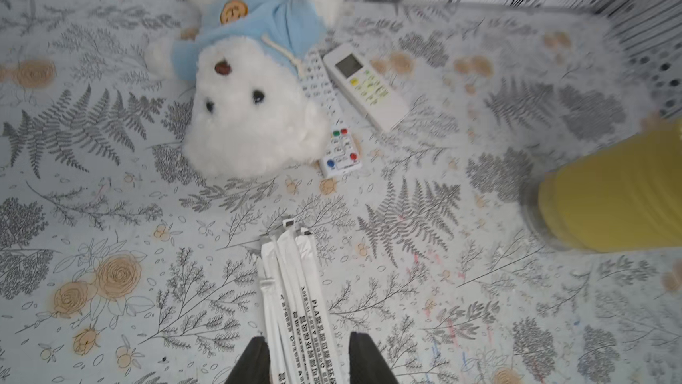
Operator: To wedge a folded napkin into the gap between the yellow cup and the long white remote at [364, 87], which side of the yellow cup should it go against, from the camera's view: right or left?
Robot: left
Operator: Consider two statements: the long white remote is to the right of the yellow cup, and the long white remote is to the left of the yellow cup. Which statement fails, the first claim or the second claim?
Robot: the first claim
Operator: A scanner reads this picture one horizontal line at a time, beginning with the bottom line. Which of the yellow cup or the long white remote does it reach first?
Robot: the yellow cup
